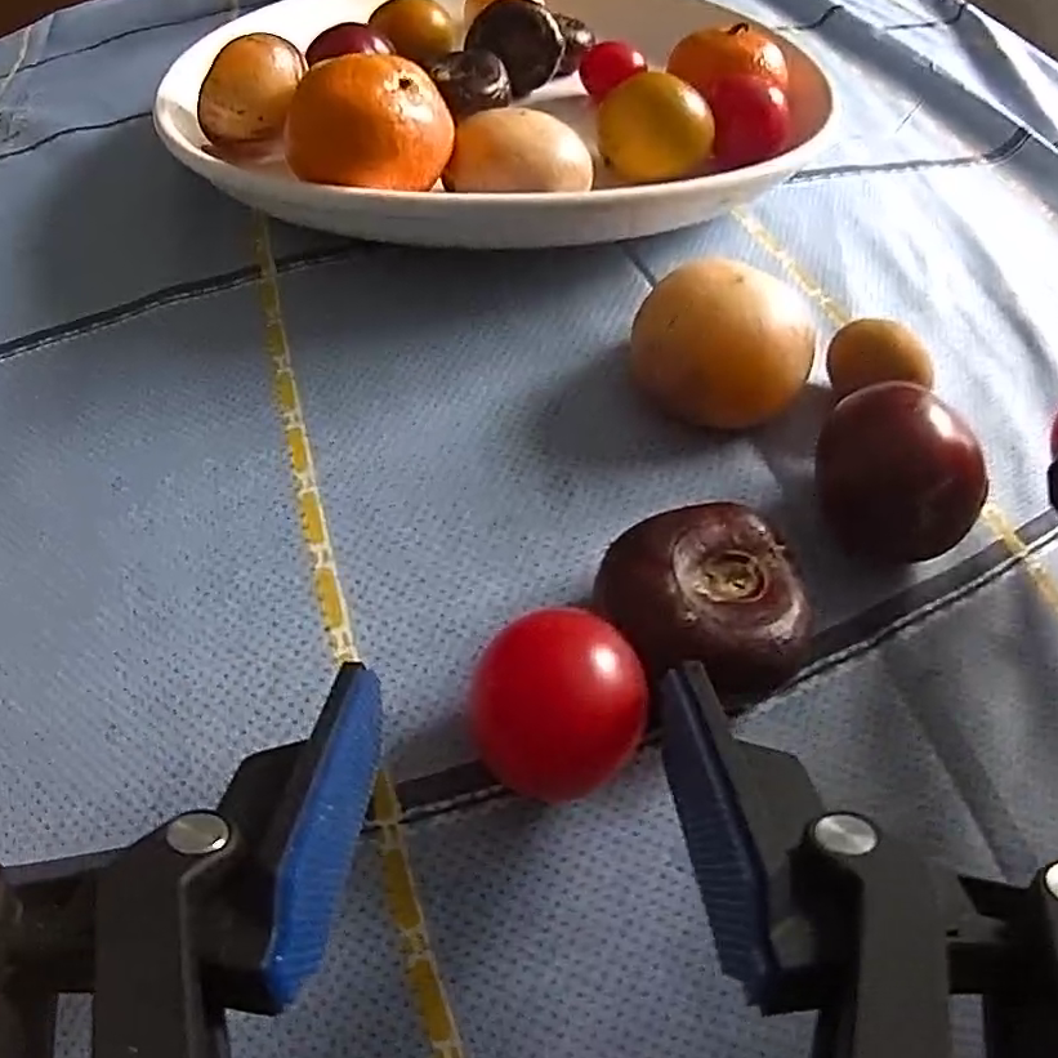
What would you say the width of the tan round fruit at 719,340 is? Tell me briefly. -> About 42mm across.
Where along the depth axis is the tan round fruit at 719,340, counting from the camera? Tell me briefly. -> Depth: 173mm.
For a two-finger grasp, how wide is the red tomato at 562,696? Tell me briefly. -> Looks like 29mm.
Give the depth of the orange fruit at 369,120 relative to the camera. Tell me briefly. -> 185mm, roughly.
